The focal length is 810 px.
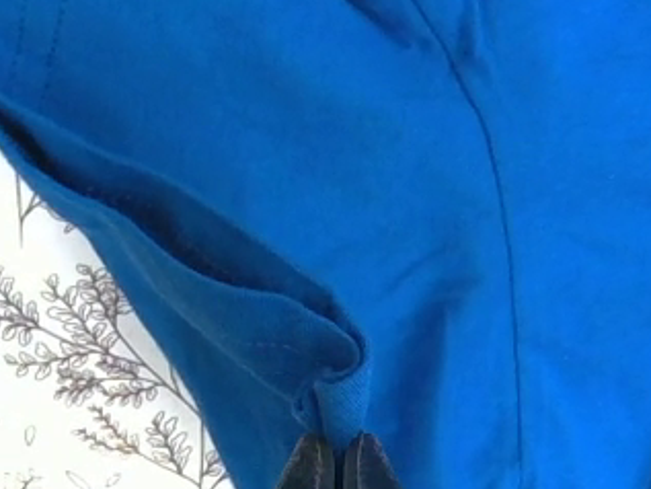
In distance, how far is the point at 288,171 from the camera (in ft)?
0.621

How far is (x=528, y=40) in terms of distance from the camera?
192 mm

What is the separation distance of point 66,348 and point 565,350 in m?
0.129

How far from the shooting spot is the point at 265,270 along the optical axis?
15.6 cm

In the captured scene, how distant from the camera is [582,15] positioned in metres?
0.195

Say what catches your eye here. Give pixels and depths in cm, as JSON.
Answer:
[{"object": "t-shirt", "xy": [617, 155], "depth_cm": 20.5}]

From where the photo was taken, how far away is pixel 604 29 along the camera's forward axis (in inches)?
7.75

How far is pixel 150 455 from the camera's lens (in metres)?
0.205

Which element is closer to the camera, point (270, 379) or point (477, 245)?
point (270, 379)

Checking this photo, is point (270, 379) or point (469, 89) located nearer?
point (270, 379)

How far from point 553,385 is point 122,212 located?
12.3cm

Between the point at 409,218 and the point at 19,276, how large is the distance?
92 millimetres

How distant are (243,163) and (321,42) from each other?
3.1cm

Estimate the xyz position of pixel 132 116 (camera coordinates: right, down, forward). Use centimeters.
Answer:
(-4.2, -2.7, 18.0)

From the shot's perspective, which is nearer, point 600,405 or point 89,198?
point 89,198

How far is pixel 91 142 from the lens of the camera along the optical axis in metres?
0.179

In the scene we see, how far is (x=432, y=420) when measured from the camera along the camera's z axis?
0.210 m

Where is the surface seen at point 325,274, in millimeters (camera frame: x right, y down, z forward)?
(0, 8, 198)
